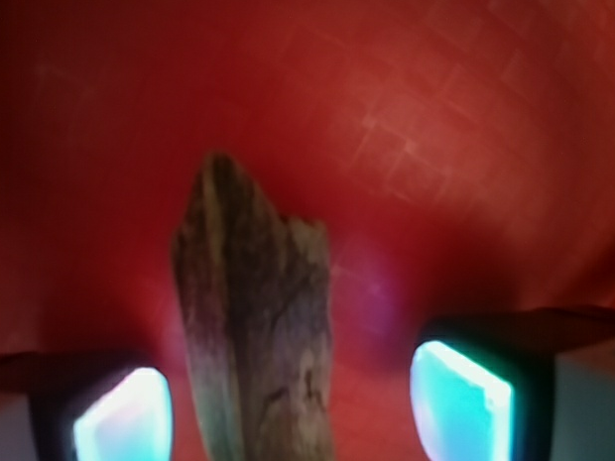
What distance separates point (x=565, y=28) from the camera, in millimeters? 52 millimeters
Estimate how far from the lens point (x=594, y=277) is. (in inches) 2.7 inches
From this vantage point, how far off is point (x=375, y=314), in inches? 2.5 inches
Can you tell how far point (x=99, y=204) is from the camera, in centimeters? 5.0 centimeters
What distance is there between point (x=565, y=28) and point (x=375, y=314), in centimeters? 6.1 centimeters
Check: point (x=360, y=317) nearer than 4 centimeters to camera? no
